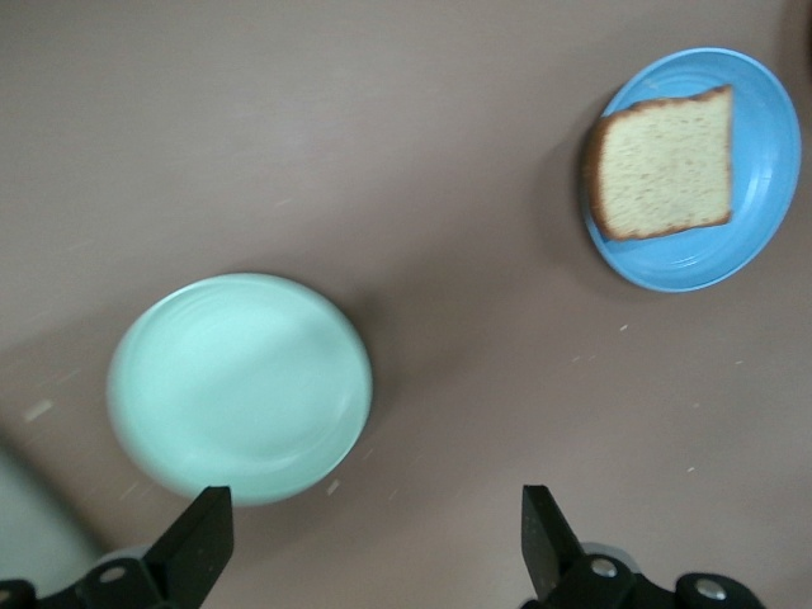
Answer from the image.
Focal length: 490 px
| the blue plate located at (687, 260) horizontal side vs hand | right |
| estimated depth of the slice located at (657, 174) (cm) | 39.5 |
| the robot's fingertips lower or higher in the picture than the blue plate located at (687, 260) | lower |
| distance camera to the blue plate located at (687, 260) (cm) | 44.8 |
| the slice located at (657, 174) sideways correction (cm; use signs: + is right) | +21.0 |
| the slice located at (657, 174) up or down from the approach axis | up |
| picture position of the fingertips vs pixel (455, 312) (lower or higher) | lower |
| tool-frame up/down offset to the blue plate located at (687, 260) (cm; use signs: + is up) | +8.2 |
